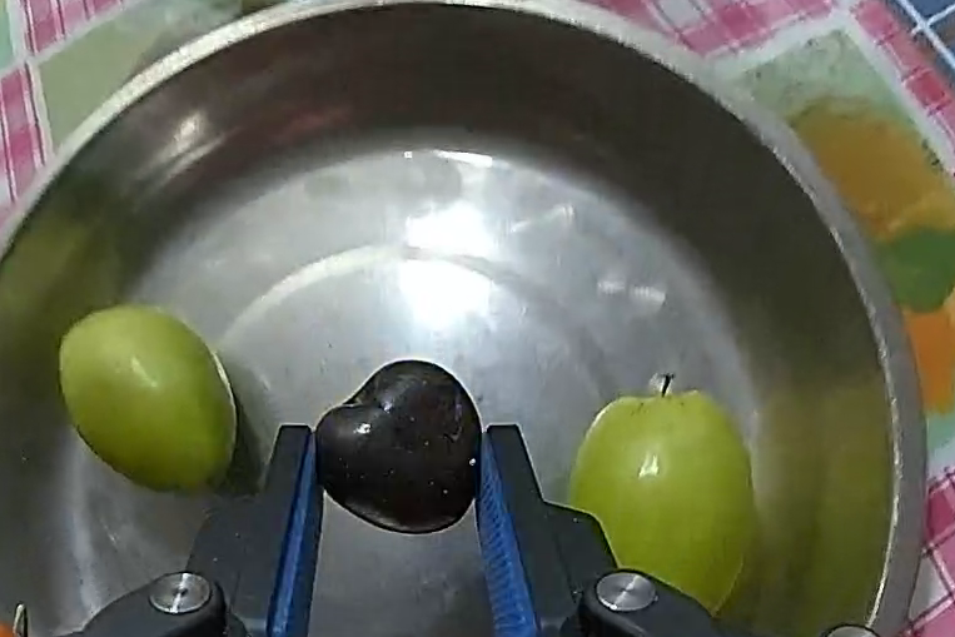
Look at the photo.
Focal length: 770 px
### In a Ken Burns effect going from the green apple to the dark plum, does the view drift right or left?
Left.

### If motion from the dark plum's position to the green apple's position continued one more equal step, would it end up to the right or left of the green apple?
Right.

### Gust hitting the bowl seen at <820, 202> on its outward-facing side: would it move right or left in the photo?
Left.

